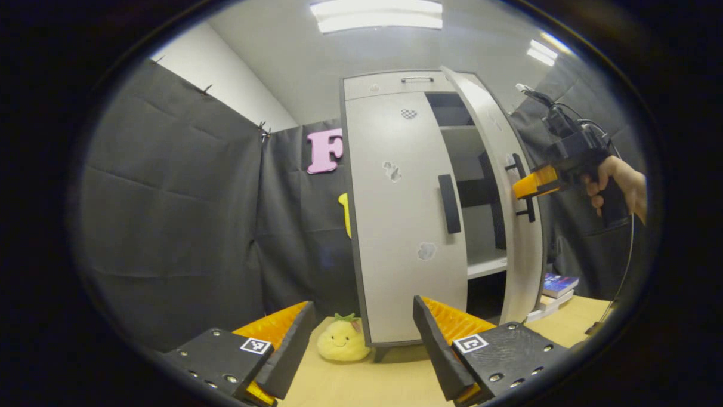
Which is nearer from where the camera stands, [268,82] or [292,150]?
[292,150]

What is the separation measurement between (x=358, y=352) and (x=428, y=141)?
0.73 m

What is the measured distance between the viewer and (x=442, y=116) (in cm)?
52.9

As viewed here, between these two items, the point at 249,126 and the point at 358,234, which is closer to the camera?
the point at 358,234

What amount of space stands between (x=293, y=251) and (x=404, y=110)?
0.94 meters

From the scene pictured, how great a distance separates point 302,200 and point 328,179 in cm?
20.8

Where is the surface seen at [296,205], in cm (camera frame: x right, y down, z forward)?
(-37.4, 1.2, 104.8)

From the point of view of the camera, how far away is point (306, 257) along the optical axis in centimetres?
98.3

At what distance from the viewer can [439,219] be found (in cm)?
41.7

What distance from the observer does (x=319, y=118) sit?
9.458 feet

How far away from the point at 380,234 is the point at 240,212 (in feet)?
2.76

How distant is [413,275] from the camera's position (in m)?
0.41

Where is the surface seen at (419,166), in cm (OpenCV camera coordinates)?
(14.2, -10.3, 44.8)

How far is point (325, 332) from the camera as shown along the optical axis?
0.52 meters

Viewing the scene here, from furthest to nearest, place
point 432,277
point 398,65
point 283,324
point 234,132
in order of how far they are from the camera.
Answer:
point 398,65
point 234,132
point 432,277
point 283,324

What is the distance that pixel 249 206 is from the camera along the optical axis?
973 millimetres

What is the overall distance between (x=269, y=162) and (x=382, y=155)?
944 millimetres

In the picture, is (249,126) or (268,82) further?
(268,82)

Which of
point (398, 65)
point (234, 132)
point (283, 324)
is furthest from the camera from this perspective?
point (398, 65)

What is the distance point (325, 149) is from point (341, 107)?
0.63 m

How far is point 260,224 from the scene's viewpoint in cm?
102.2

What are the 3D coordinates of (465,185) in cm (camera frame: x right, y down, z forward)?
(41.7, -8.2, 68.2)

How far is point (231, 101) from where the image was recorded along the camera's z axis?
1.26 meters
